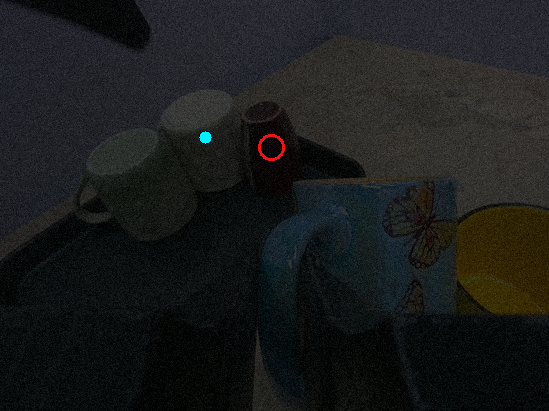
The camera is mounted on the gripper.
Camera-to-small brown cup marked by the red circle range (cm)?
About 33.1 centimeters

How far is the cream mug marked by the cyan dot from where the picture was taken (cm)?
About 34.1 centimeters

